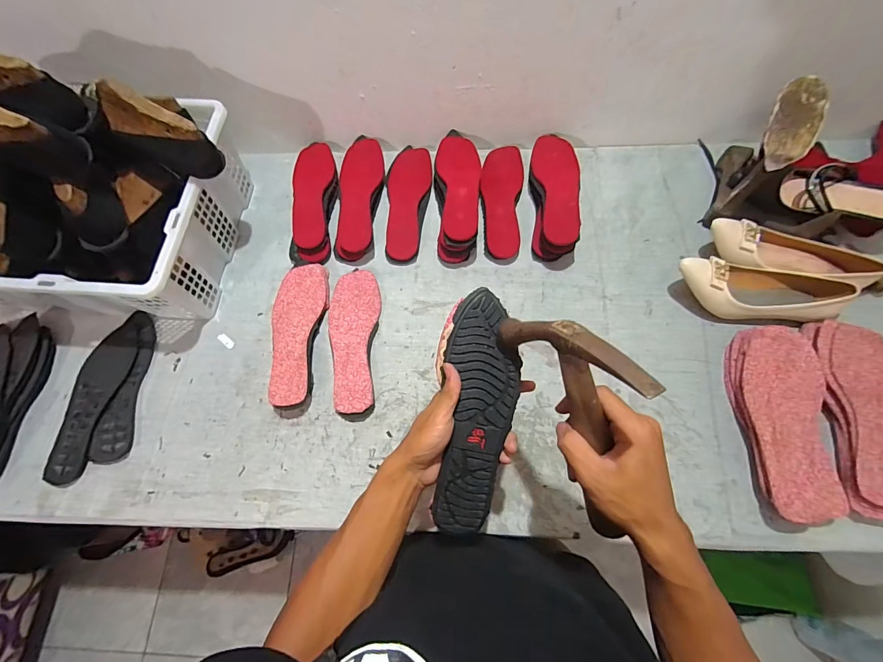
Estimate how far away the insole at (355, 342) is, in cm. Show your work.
Edge pixels: (357, 269), (346, 416)
Actual size ≈ 24.2 cm
Size in the image = √((357 − 346)² + (416 − 269)²) = 147 px
Focal length ≈ 390 px
Distance from the camera = focal length × actual size ÷ size in the image = 390 × 24.2 ÷ 147 = 64.2 cm
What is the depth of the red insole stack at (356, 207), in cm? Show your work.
Edge pixels: (366, 137), (352, 262)
Actual size ≈ 23.1 cm
Size in the image = √((366 − 352)² + (262 − 137)²) = 126 px
Distance from the camera = focal length × actual size ÷ size in the image = 390 × 23.1 ÷ 126 = 71.5 cm
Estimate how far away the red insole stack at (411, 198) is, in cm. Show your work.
Edge pixels: (412, 147), (401, 264)
Actual size ≈ 21.9 cm
Size in the image = √((412 − 401)² + (264 − 147)²) = 118 px
Distance from the camera = focal length × actual size ÷ size in the image = 390 × 21.9 ÷ 118 = 72.4 cm
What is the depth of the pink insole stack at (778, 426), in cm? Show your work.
Edge pixels: (763, 326), (803, 524)
Actual size ≈ 28.2 cm
Size in the image = √((803 − 763)² + (524 − 326)²) = 202 px
Distance from the camera = focal length × actual size ÷ size in the image = 390 × 28.2 ÷ 202 = 54.4 cm
